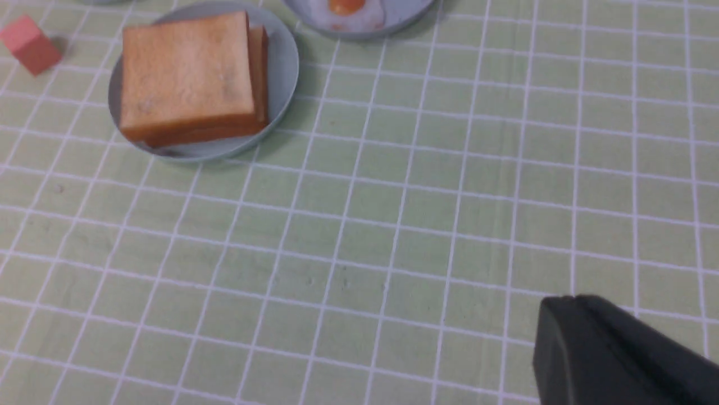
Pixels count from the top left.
Compute the depth of the plate seen at (281, 62) in camera coordinates. Roughly is fine. Write numbers in words. Answer: five hundred eleven millimetres
Compute the depth of the point at (528, 201) in camera coordinates. Roughly is fine. Write numbers in words. Answer: four hundred thirty-five millimetres
Compute the depth of the point at (295, 315) in camera coordinates. Roughly is fine. Write numbers in words. Answer: four hundred nine millimetres
Compute the depth of the point at (414, 47) in camera coordinates. Roughly is fine. Write numbers in words. Answer: five hundred thirteen millimetres
Compute the depth of the point at (531, 347) in camera coordinates. Roughly is fine. Write numbers in words. Answer: three hundred eighty-four millimetres
